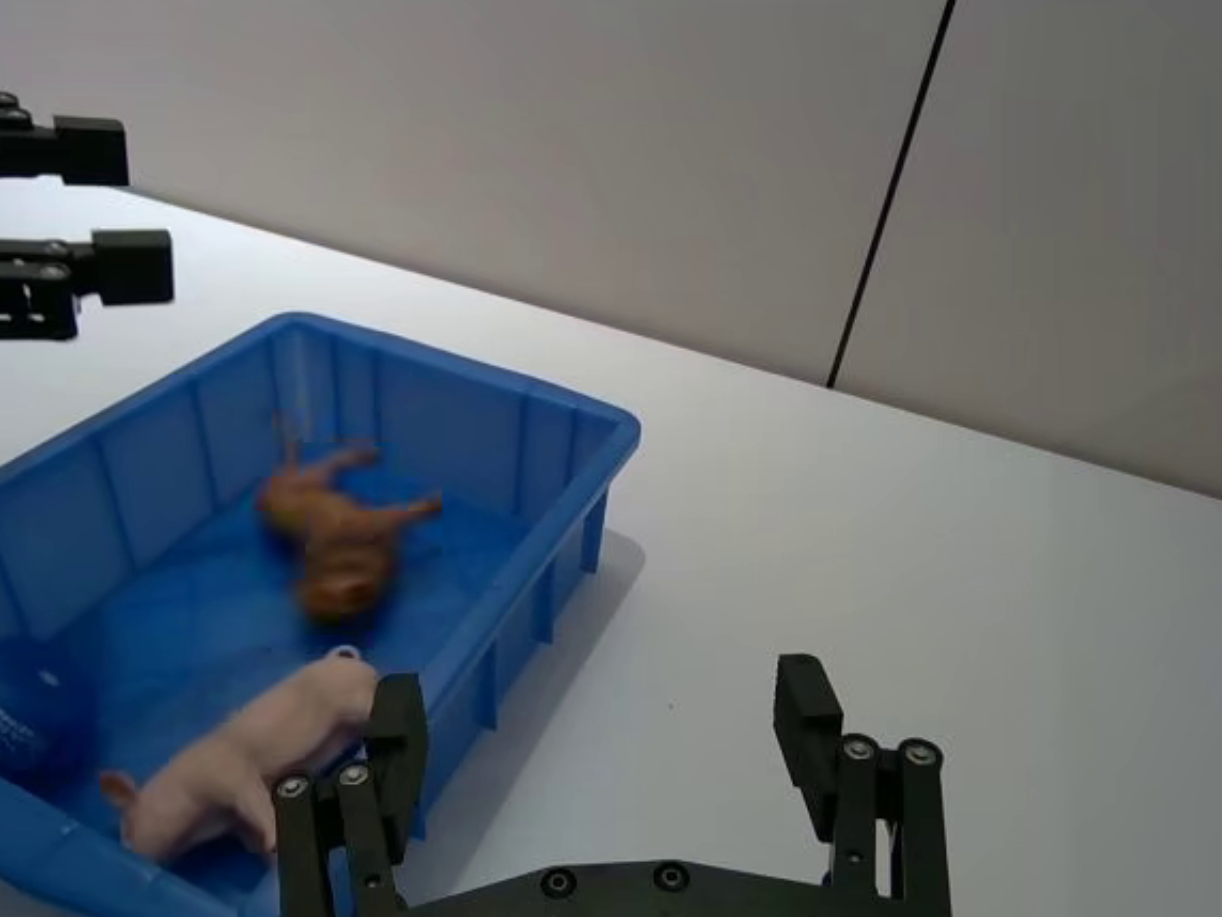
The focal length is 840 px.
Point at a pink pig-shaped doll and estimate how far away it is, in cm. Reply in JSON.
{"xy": [210, 791], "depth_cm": 23.6}
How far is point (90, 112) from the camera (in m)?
0.644
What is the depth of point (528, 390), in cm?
35.0
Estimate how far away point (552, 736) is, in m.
0.299
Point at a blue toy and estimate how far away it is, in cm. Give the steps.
Location: (16, 702)
Edge pixels: (5, 640), (27, 779)
Size in pixels = √((27 - 5)² + (779 - 640)²) = 141 px
Physical size ≈ 4.3 cm
Depth = focal length × physical size / size in pixels = 840 × 4.3 / 141 = 25.6 cm
